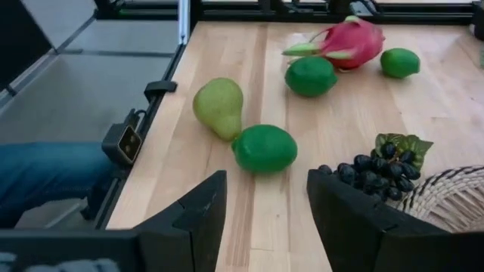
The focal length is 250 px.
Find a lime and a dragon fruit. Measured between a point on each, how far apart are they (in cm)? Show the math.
Lime: pixel (311, 78), depth ~ 40.2 cm
Dragon fruit: pixel (350, 45), depth ~ 42.7 cm
Offset in the image plane ~ 9.9 cm
Depth offset = 42.7 - 40.2 = 2.5 cm
Distance = sqrt(offset in the image plane**2 + depth offset**2) = sqrt(9.9**2 + 2.5**2) = 10.2 cm
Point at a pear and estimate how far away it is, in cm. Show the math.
Position in the image: (219, 97)
Opposite edges: (202, 86), (241, 125)
Span in the image = sqrt((241 - 202)**2 + (125 - 86)**2) = 55 px
Real span ~ 8.1 cm
Distance from the camera = focal length * real span / span in the image = 250 * 8.1 / 55 = 36.8 cm
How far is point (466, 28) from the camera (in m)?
0.56
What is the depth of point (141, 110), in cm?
41.1
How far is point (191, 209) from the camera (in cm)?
6.8
